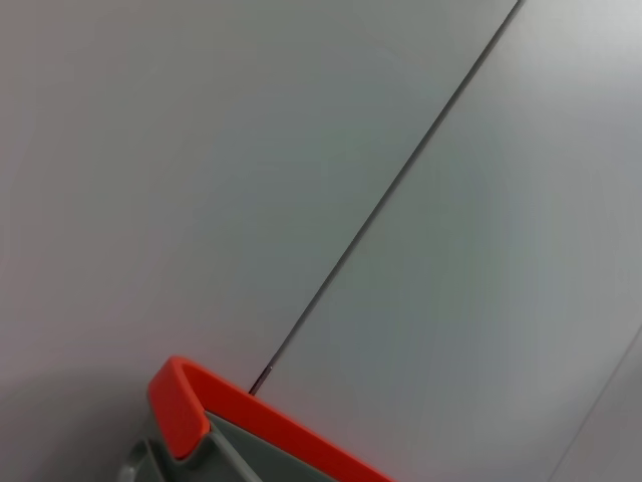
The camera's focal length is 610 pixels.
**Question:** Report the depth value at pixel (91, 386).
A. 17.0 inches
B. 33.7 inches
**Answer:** A. 17.0 inches

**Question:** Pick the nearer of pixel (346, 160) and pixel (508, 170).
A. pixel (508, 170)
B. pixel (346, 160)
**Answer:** B. pixel (346, 160)

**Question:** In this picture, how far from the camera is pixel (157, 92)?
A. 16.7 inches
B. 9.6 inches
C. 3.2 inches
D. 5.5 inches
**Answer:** A. 16.7 inches

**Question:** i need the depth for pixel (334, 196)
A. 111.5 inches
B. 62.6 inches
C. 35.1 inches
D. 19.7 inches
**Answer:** D. 19.7 inches

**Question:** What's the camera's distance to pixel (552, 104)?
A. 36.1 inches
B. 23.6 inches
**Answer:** B. 23.6 inches

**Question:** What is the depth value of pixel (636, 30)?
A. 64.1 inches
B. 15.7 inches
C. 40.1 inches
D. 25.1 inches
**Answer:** D. 25.1 inches

